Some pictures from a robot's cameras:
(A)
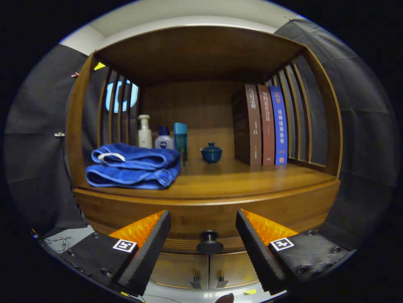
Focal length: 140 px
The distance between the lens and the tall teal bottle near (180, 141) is 38.0 cm.
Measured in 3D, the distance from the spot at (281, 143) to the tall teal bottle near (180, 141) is 28.9 cm.
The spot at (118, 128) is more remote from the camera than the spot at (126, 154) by 11.1 cm.
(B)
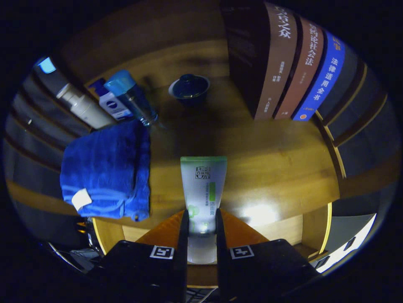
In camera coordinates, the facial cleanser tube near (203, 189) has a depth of 12.0 cm.
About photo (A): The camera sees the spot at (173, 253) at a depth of 15.4 cm.
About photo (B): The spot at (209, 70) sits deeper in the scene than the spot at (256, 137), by 5.3 cm.
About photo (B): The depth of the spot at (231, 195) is 17.9 cm.
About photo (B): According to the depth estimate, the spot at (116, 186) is 14.9 cm from the camera.
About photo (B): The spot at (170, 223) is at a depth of 10.4 cm.
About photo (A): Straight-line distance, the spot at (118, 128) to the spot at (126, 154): 17.4 cm.
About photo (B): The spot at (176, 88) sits 21.7 cm from the camera.
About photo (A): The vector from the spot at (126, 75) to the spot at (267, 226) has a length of 56.4 cm.
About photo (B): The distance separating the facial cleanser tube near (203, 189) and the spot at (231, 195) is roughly 7.8 cm.
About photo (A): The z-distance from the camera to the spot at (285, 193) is 16.8 cm.
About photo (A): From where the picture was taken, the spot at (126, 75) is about 35.7 cm away.
